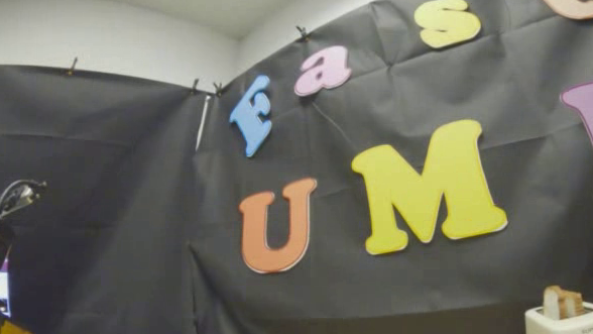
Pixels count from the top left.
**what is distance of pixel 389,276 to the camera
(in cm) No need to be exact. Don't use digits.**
seventy-two centimetres

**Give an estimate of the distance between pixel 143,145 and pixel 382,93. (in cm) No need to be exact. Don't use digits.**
ninety-seven centimetres

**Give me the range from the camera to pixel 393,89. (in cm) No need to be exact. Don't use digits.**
ninety-four centimetres

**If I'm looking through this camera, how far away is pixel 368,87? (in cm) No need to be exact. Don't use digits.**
one hundred one centimetres

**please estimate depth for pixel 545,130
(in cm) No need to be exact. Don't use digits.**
fifty-nine centimetres

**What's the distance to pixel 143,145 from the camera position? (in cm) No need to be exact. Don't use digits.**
one hundred thirty-three centimetres

